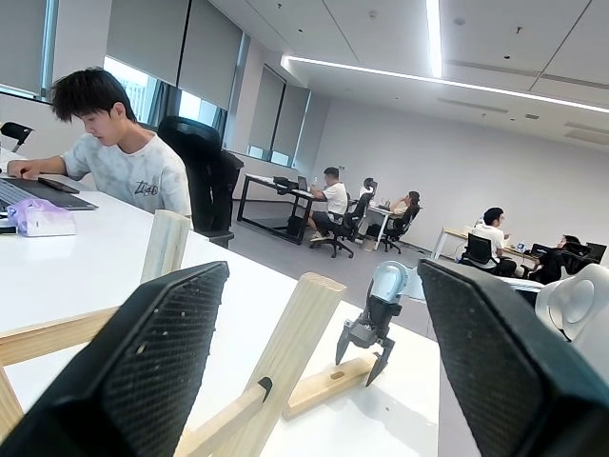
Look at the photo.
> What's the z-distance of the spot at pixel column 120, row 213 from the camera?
Around 94.5cm.
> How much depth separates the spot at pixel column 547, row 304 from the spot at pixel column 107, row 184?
Around 77.9cm.
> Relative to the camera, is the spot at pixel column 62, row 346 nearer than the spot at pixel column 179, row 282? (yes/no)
No.
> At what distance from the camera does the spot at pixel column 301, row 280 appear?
Around 23.3cm.
